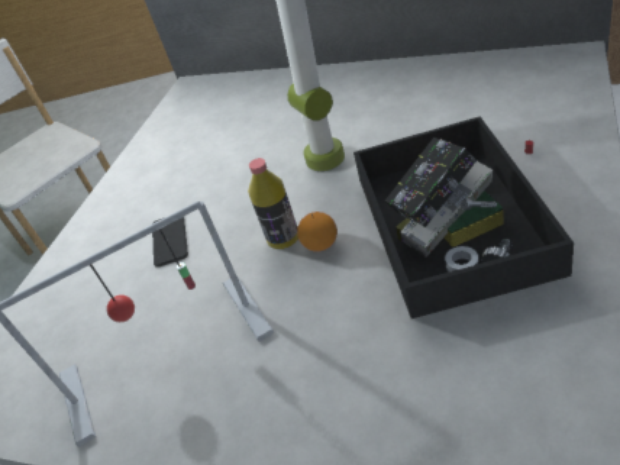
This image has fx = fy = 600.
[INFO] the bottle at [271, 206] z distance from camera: 1088 millimeters
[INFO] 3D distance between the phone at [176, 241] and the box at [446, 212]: 550 millimeters
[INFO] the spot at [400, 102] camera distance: 1439 millimeters
